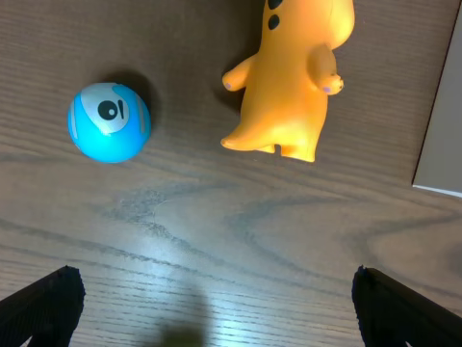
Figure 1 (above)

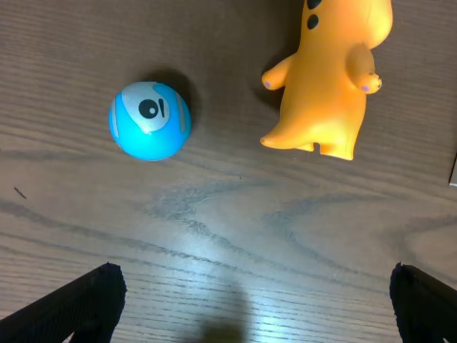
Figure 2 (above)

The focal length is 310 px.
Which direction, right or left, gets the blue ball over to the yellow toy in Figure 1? Right.
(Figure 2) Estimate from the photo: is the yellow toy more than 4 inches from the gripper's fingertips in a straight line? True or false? True.
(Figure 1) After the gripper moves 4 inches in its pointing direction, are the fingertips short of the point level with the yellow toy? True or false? True.
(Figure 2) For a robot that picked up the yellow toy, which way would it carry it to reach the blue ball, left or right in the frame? Left.
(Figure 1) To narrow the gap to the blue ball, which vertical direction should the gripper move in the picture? Up.
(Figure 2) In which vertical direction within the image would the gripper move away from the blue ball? Down.
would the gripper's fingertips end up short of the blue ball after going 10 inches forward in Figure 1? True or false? False.
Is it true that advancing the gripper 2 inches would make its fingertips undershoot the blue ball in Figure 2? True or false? True.
